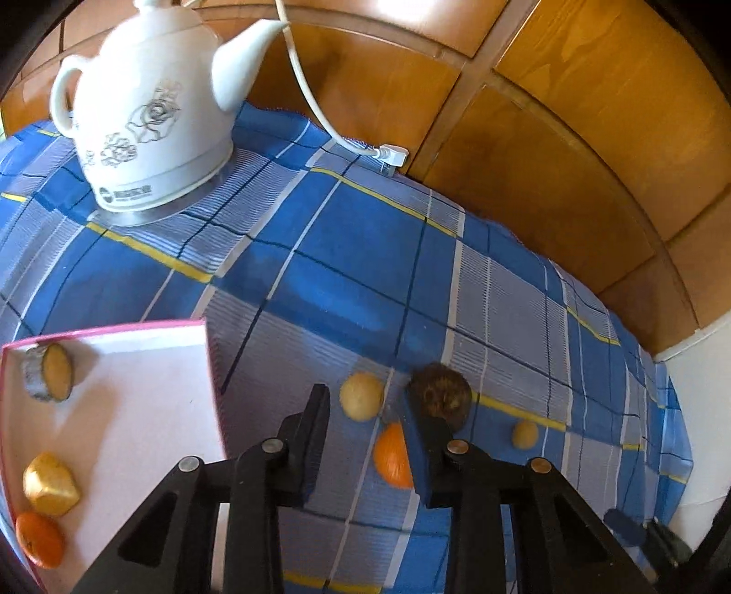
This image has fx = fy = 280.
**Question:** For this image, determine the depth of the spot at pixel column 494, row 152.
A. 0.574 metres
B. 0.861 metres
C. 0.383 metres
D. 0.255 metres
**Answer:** D

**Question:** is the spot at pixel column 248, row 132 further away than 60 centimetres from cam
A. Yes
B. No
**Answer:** B

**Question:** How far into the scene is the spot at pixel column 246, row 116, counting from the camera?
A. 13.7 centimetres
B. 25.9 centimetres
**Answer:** B

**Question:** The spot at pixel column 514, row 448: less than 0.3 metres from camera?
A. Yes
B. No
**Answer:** A

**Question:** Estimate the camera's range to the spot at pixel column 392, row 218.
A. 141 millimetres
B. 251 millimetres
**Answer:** B

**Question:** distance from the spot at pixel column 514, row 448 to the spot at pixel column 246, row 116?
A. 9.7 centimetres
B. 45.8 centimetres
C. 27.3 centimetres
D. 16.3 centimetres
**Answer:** B

